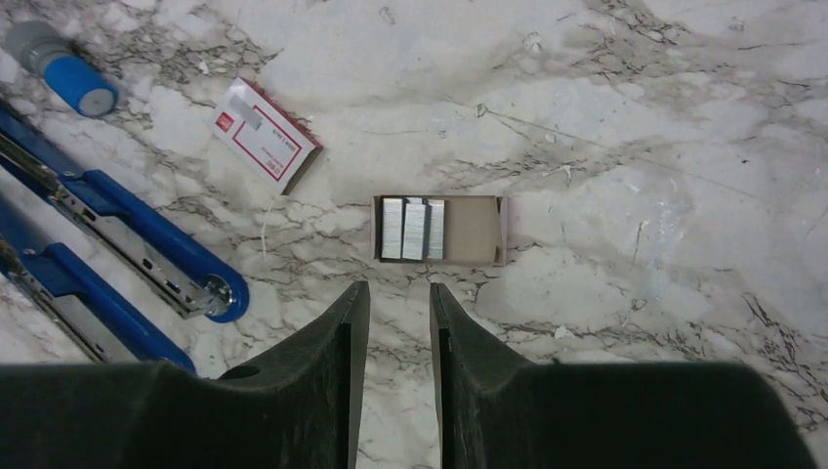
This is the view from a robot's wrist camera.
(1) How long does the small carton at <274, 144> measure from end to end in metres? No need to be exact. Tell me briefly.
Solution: In real life, the small carton at <274, 144> is about 0.07 m long.
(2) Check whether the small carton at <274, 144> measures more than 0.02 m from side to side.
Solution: Yes
